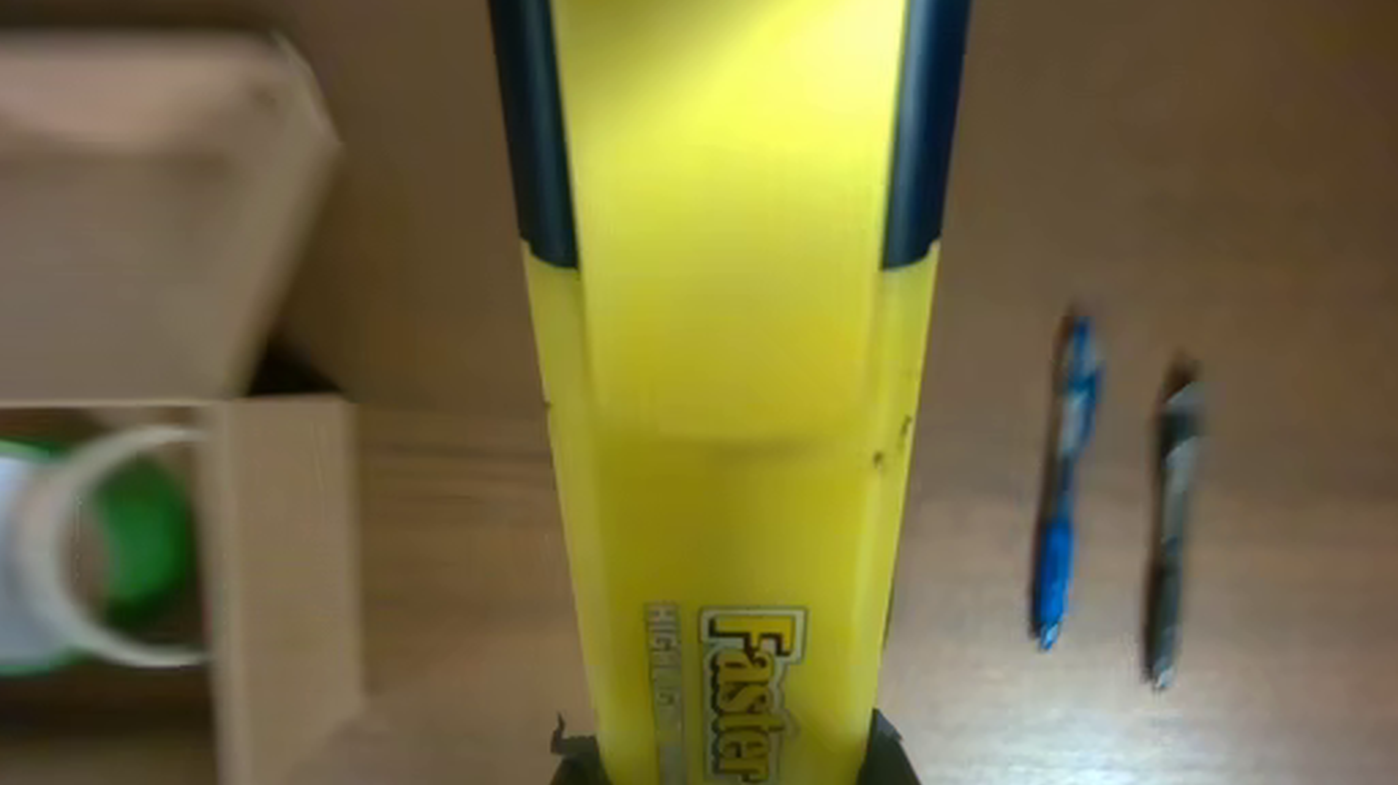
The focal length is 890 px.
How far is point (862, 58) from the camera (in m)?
0.05
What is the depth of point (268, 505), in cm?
30.8
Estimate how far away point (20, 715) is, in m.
0.38
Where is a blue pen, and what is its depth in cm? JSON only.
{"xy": [1077, 374], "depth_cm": 37.7}
